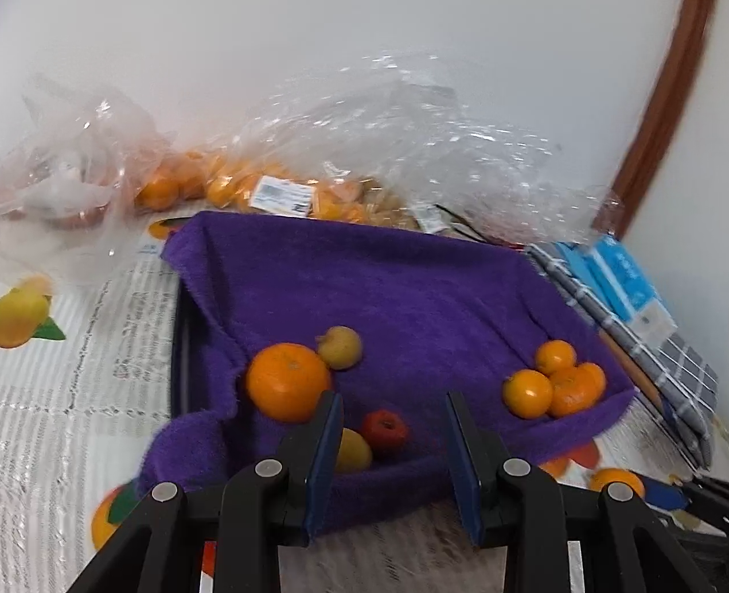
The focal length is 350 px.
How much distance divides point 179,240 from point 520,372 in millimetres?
243

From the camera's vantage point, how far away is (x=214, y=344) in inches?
7.12

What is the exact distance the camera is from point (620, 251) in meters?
0.39

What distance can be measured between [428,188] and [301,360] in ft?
0.97

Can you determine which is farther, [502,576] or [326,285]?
[326,285]

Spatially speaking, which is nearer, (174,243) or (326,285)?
(174,243)

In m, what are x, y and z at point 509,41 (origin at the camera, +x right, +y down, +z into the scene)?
(0.194, -0.365, 0.370)

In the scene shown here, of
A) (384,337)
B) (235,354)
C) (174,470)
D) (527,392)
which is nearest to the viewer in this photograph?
(174,470)

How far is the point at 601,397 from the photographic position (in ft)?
0.78

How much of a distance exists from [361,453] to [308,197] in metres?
0.26

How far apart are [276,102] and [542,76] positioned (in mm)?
391

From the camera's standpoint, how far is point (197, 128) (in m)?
0.34

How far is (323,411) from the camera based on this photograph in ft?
0.34

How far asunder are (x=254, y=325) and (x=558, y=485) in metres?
0.19

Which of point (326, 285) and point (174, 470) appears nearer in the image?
point (174, 470)

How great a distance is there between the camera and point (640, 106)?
0.47 meters

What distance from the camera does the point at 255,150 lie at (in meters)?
0.34

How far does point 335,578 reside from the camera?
0.12m

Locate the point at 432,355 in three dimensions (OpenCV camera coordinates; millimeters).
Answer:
(47, 41, 242)

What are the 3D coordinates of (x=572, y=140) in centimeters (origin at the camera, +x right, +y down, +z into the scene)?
(35.7, -27.9, 49.8)

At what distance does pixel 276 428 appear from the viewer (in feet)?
0.53

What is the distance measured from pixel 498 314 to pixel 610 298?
205 millimetres

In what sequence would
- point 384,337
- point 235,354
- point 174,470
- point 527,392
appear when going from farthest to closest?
point 384,337 > point 527,392 > point 235,354 > point 174,470
